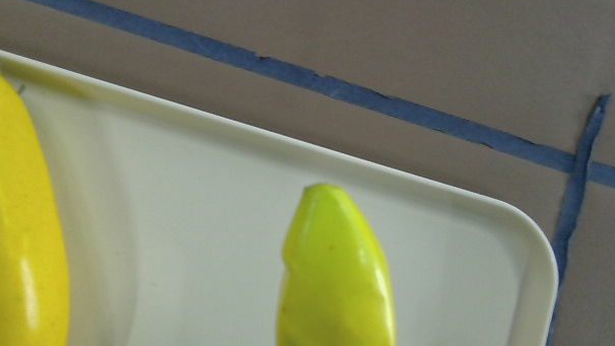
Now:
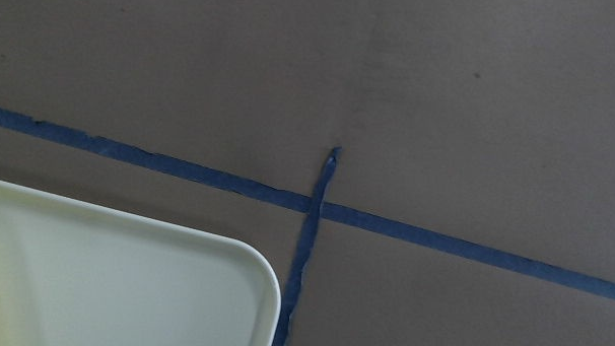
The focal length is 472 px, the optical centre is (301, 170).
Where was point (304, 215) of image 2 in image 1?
[568, 176]
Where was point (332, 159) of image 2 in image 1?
[599, 110]
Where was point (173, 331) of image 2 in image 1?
[419, 304]
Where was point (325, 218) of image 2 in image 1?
[593, 181]
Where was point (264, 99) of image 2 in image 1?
[516, 36]
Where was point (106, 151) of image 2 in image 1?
[336, 93]
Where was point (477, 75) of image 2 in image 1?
out of view
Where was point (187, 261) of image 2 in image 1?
[433, 223]
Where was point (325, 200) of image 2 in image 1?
[592, 159]
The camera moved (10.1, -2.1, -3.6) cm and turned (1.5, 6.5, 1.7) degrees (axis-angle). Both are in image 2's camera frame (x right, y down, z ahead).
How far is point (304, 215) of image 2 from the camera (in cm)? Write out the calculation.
Same point in image 1: (568, 176)
Lens distortion: small
Corrected for the turn = (568, 176) rotated by (-1.5, -6.5, -1.7) degrees = (502, 181)
Parallax in x = 502 - 304 = 198 px
Pixels from centre = 502 - 301 = 201 px
Depth = (focal length * move right - pixels from centre * move ahead) / parallax = (472 * 10.1 - 201 * (-3.6)) / 198 = (4767.2 - (-723.6)) / 198 = 5490.8 / 198 = 27.7 cm
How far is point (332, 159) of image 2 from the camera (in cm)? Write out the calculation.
Same point in image 1: (599, 110)
Lens distortion: small
Corrected for the turn = (599, 110) rotated by (-1.5, -6.5, -1.7) degrees = (527, 118)
Parallax in x = 527 - 332 = 195 px
Pixels from centre = 527 - 301 = 226 px
Depth = (focal length * move right - pixels from centre * move ahead) / parallax = (472 * 10.1 - 226 * (-3.6)) / 195 = (4767.2 - (-813.6)) / 195 = 5580.8 / 195 = 28.6 cm
